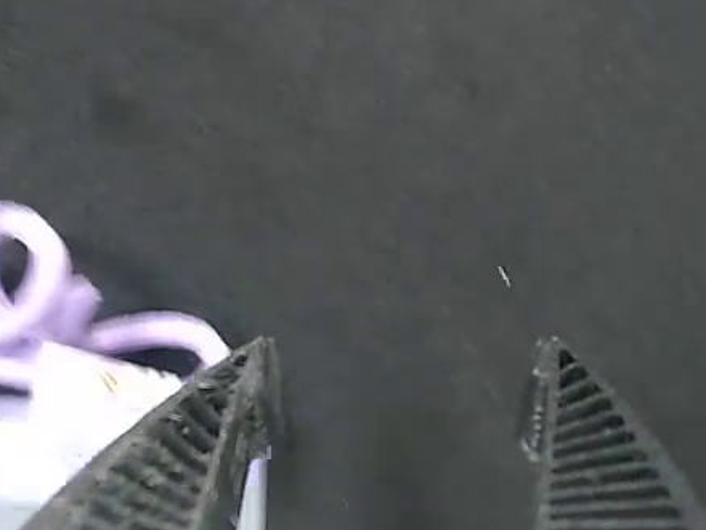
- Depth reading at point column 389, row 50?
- about 0.214 m
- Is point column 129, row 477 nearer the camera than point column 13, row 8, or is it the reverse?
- point column 129, row 477
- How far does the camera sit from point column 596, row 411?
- about 0.114 m
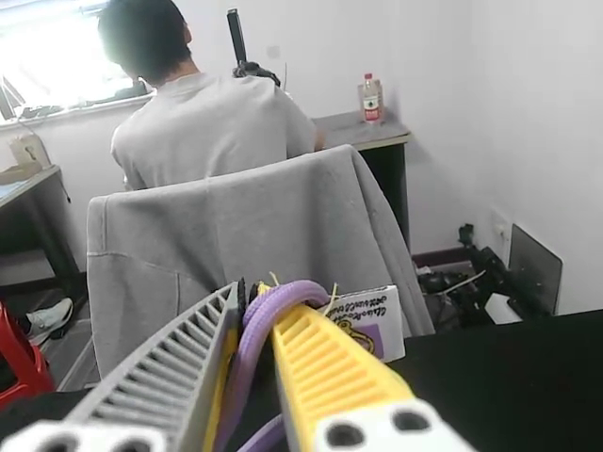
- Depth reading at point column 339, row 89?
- about 2.038 m
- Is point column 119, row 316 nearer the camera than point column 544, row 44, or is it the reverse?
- point column 119, row 316
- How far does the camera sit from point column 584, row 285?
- about 1.267 m
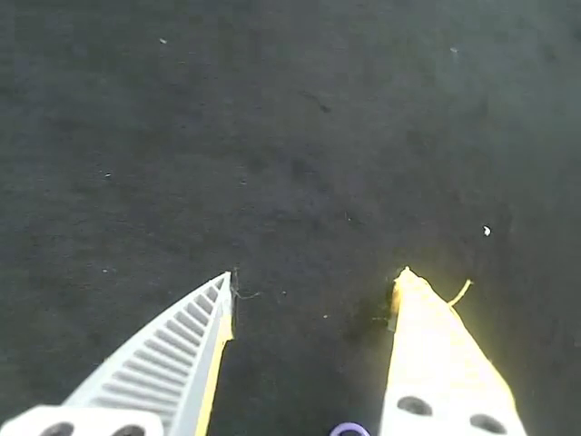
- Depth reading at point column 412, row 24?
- about 0.259 m
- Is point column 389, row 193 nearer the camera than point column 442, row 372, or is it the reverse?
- point column 442, row 372
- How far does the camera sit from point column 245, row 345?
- about 0.202 m
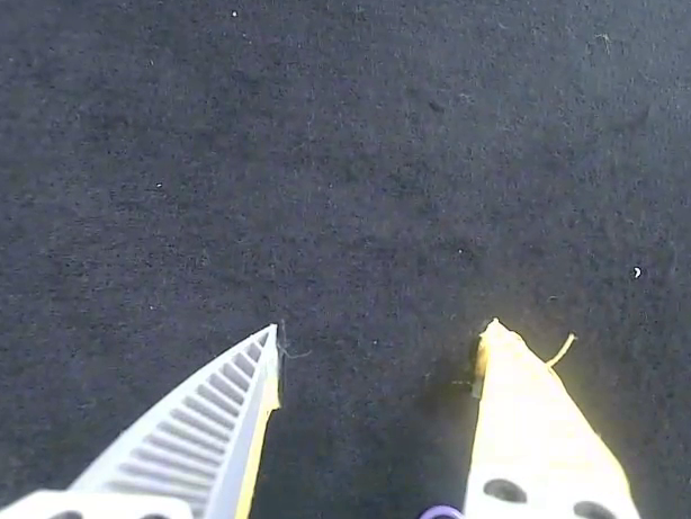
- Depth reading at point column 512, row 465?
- about 0.082 m
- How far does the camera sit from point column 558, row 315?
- about 0.232 m
